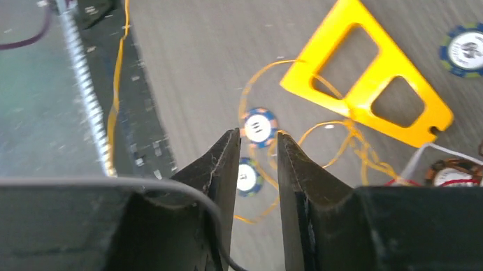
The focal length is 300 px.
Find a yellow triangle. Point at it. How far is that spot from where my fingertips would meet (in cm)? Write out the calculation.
Where the fingertips would meet: at (256, 138), depth ~ 14.9 cm
Yellow triangle: at (349, 15), depth ~ 24.6 cm
Forward = object depth - fingertip depth = 24.6 - 14.9 = 9.7 cm
Right of the fingertips ~ 7.3 cm
Down from the fingertips ~ -8.9 cm
Straight-line distance = sqrt(forward**2 + right**2 + down**2) = sqrt(9.7**2 + 7.3**2 + (-8.9)**2) = 15.1 cm
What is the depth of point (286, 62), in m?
0.290
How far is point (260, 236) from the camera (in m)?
0.306
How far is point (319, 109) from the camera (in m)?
0.275
